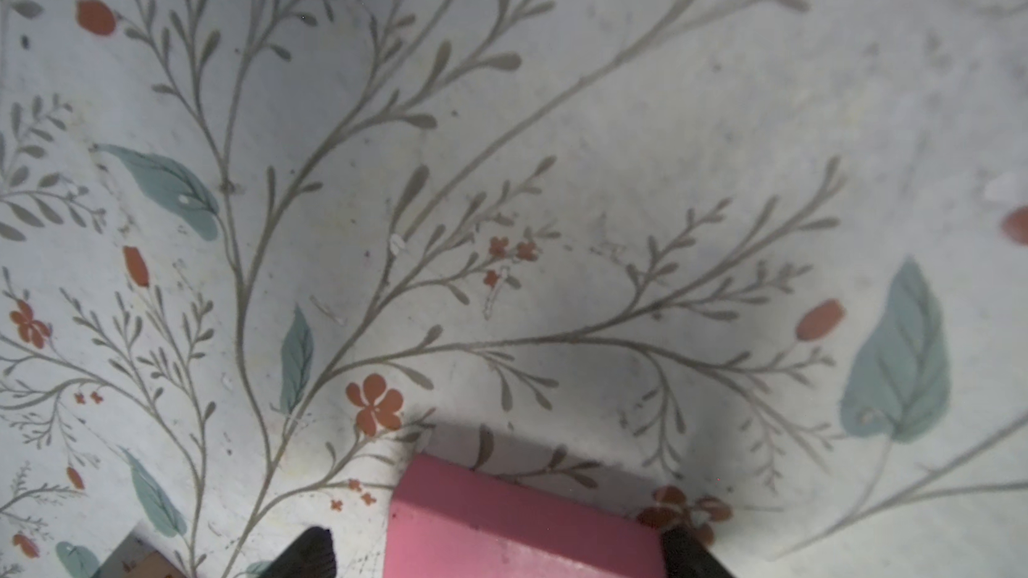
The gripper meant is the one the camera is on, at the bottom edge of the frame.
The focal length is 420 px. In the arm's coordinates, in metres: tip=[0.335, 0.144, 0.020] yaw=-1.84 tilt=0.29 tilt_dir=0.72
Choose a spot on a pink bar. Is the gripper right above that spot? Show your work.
Pink bar: at (503, 555)
Spot straight below the gripper: (492, 550)
Error right in the image ≈ 0.004 m
Error up in the image ≈ 0.004 m
Image right, in the arm's axes = (cos(yaw), sin(yaw)) = (cos(-1.84), sin(-1.84)) = (-0.266, -0.964)
Image up, in the arm's axes = (-sin(yaw), cos(yaw)) = (0.964, -0.266)
Move = error right * image right + error up * image up = 0.004 * (-0.266, -0.964) + 0.004 * (0.964, -0.266) = (0.003, -0.005) m
Target = tip + move = (0.335, 0.144) + (0.003, -0.005) = (0.338, 0.139) m
Distance to move = sqrt(0.003^2 + (-0.005)^2) = 0.006 m
Lined up (within 0.02 m)? 0.006 < 0.02, so yes
